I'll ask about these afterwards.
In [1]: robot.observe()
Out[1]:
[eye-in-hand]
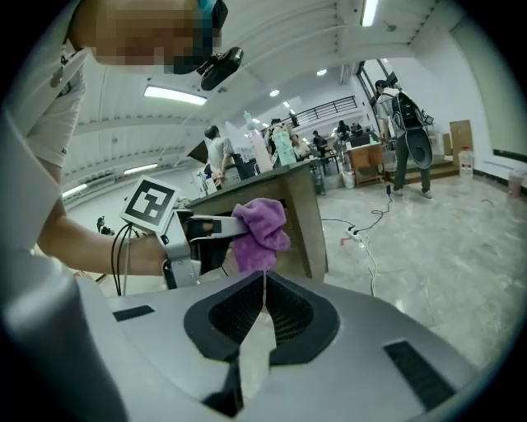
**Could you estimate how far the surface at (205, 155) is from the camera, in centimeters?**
428.4 cm

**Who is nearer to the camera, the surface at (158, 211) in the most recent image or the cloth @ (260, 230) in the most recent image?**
the surface at (158, 211) in the most recent image

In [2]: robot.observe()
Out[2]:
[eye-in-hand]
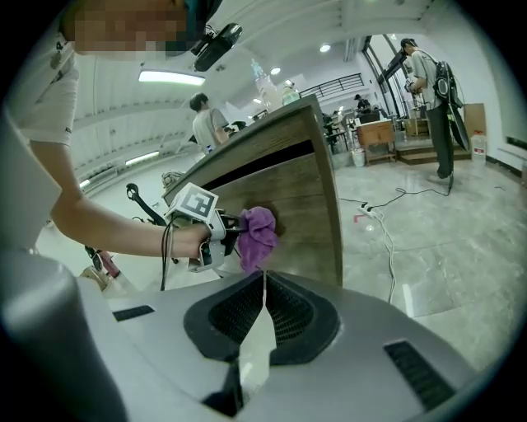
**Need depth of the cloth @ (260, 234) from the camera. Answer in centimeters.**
31.5 cm

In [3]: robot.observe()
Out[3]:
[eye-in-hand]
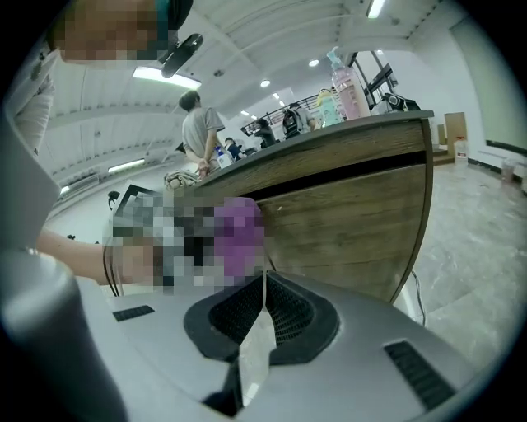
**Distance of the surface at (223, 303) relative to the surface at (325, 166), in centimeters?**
21.4 cm

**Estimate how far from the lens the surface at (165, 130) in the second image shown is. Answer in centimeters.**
280.7 cm

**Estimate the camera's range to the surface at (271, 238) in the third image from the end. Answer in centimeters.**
20.1 cm

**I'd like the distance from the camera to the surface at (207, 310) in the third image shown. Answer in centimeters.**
5.2 cm

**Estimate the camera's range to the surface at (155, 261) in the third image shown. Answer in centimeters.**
13.0 cm

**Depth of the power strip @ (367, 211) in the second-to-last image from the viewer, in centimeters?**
88.9 cm

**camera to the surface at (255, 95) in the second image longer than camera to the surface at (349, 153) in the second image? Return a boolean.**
true

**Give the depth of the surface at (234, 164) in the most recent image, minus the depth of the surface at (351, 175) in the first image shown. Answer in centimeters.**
-189.3 cm

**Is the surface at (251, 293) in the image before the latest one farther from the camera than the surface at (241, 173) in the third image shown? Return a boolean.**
false

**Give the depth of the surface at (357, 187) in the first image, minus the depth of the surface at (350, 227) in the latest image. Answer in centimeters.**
192.0 cm

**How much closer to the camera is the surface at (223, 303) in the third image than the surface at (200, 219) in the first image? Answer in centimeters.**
9.9 cm

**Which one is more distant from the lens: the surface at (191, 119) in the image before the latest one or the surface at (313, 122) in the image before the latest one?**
the surface at (191, 119) in the image before the latest one

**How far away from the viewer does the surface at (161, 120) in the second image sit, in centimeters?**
229.6 cm

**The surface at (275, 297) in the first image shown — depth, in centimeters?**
8.8 cm

